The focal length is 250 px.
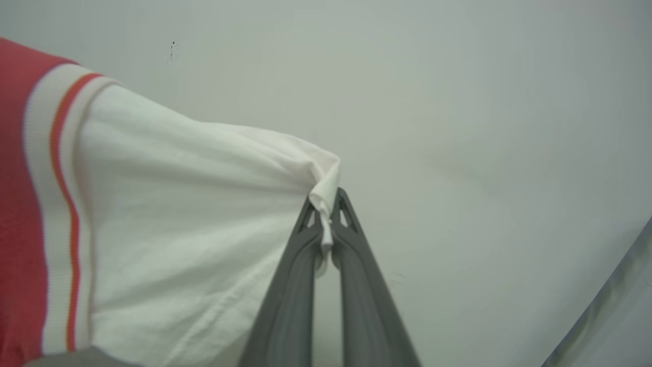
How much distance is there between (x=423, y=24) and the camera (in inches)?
19.85

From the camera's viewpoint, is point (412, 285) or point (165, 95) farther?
point (412, 285)

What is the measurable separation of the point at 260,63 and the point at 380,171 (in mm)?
353

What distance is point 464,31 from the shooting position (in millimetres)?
508

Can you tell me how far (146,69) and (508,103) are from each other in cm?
79.8

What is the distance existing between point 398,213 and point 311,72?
1.251 feet

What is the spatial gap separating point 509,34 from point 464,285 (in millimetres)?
606

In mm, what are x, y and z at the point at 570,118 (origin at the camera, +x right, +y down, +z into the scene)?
(576, -148, 555)

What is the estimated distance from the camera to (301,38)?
0.511 m

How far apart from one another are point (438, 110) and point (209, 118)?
509 mm

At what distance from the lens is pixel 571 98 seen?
1.781ft

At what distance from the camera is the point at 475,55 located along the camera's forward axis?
1.704 ft

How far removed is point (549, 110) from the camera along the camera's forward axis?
0.551m

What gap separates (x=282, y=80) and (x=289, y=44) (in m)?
0.074

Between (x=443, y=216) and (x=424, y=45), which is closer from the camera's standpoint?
(x=424, y=45)

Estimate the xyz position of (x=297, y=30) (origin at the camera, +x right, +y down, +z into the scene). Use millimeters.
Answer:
(-57, -311, 507)

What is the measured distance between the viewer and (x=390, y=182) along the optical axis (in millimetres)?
588

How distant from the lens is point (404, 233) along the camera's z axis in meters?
0.620

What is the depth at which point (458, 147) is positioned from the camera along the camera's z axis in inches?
22.41

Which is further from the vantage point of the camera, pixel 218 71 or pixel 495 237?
pixel 495 237

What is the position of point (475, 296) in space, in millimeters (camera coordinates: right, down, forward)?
(390, 299, 631)
